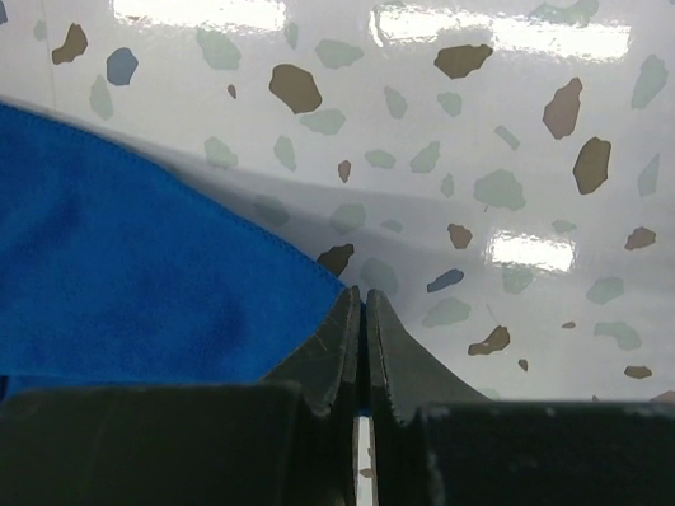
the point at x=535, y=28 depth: 16 cm
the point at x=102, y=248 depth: 22 cm
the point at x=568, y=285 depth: 19 cm
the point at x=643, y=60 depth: 16 cm
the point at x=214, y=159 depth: 20 cm
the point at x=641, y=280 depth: 18 cm
